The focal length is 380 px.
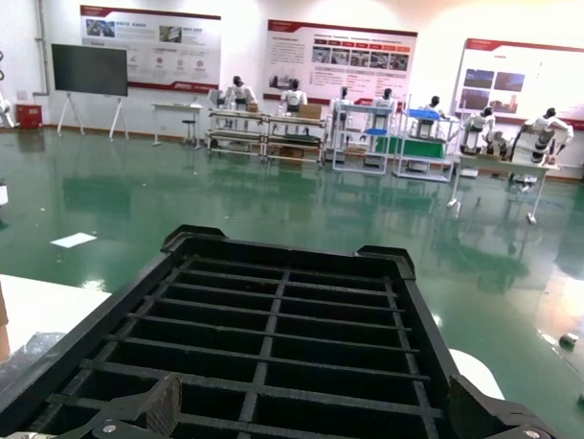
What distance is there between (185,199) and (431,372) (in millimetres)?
3841

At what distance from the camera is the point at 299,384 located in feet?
1.148

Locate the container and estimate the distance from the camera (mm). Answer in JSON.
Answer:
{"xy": [271, 307], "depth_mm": 452}

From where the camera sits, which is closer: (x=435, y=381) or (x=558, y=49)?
(x=435, y=381)

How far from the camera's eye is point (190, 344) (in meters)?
0.392

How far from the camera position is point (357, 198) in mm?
4759

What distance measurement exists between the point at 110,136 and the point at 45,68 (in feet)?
5.151

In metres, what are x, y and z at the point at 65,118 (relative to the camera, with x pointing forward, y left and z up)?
(6.831, 4.153, 1.855)

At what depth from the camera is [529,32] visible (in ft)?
19.121

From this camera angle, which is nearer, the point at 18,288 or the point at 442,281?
the point at 18,288

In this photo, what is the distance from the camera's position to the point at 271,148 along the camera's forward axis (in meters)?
6.355

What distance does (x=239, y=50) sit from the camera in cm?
643.3

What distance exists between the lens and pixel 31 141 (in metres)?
5.726

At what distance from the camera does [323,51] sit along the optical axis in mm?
6274

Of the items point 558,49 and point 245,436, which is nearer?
point 245,436

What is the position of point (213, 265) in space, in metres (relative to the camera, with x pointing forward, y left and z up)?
(0.532, 0.111, -0.066)

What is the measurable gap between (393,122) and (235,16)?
3.192 m

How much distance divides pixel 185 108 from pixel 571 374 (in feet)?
21.206
